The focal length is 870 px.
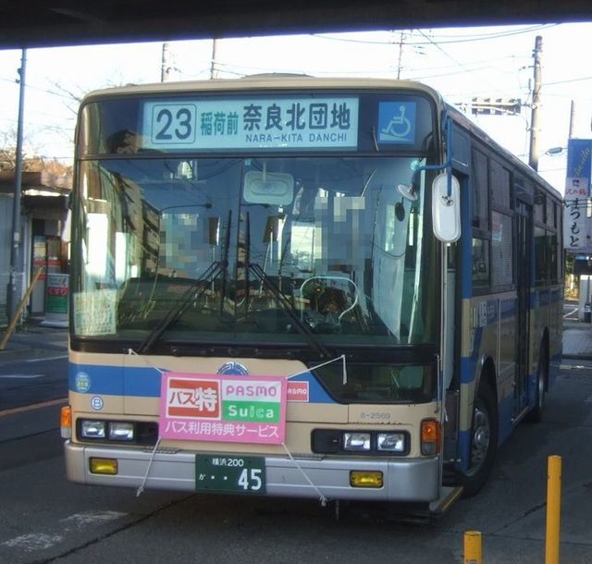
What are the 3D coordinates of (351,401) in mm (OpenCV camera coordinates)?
(356, 762, 5555)

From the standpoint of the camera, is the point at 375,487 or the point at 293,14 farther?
the point at 293,14

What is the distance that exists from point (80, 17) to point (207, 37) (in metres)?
1.82

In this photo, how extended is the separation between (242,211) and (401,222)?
3.42ft

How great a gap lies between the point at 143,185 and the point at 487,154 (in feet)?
10.2

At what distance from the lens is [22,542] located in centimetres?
600

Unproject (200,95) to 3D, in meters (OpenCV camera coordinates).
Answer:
(-0.65, -1.27, 5.96)

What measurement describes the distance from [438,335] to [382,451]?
83 centimetres

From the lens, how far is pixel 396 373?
5531mm

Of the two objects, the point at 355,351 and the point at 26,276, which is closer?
the point at 355,351

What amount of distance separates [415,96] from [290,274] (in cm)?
141

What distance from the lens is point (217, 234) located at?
18.9 ft

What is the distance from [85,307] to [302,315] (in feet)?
4.95

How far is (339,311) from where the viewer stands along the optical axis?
18.4 feet

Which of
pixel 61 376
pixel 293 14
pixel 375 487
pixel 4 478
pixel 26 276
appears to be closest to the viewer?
pixel 375 487

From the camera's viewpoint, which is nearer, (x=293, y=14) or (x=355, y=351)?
(x=355, y=351)

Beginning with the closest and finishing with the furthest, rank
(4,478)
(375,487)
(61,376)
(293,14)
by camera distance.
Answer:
(375,487), (4,478), (293,14), (61,376)

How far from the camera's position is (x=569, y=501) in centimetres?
739

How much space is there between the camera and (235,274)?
5.72 meters

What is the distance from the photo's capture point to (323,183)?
570cm

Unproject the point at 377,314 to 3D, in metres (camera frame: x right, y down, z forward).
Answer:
(0.52, 0.21, 5.58)

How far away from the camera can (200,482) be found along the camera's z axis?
5.67 metres

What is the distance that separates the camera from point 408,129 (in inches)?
224
